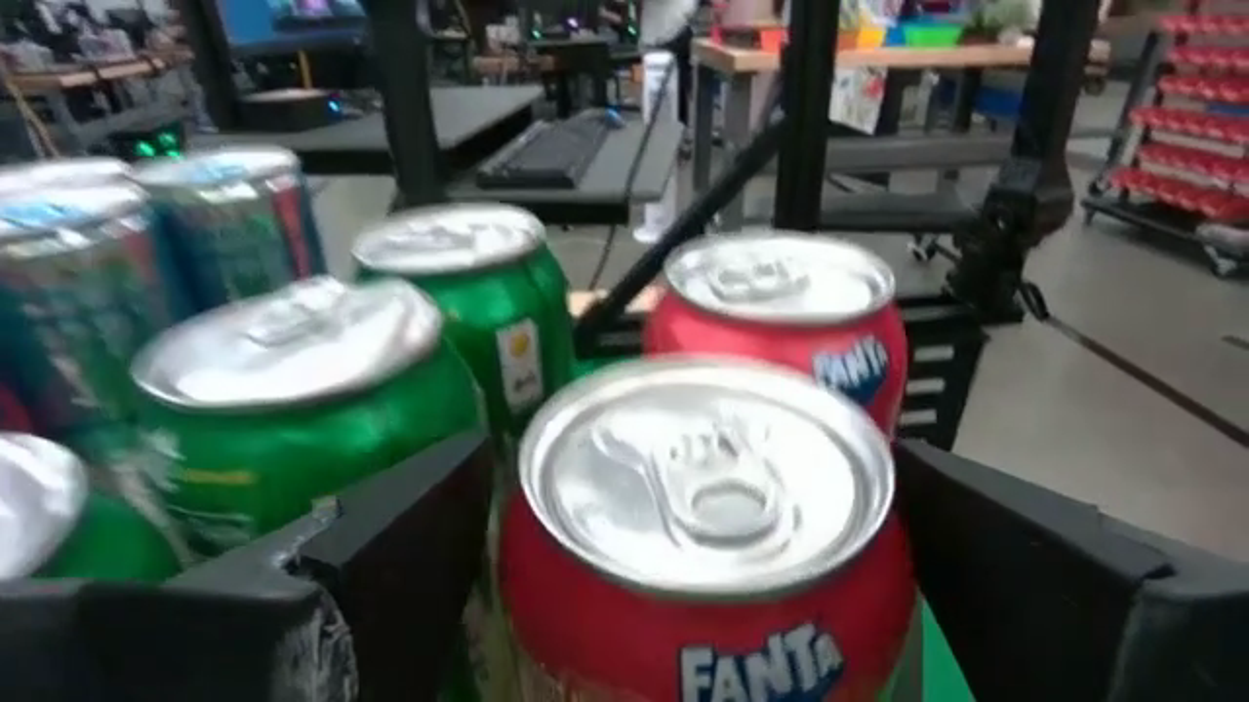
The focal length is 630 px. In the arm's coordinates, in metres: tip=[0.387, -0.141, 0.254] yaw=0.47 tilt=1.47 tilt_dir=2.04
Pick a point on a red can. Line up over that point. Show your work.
Red can: at (713, 527)
Where the gripper would land: (688, 467)
Offset right in the picture ~ 0.001 m
Offset up in the picture ~ -0.029 m
Picture right, in the arm's axes = (cos(yaw), sin(yaw)) = (cos(0.47), sin(0.47)) = (0.892, 0.453)
Picture up, in the arm's axes = (-sin(yaw), cos(yaw)) = (-0.453, 0.892)
Move = offset right * picture right + offset up * picture up = 0.001 * (0.892, 0.453) + (-0.029) * (-0.453, 0.892) = (0.014, -0.025) m
New position = tip + move = (0.387, -0.141) + (0.014, -0.025) = (0.401, -0.166) m
Distance to move = sqrt(0.014**2 + (-0.025)**2) = 0.029 m
Lined up before moving (within 0.02 m)? 0.029 >= 0.02, so no
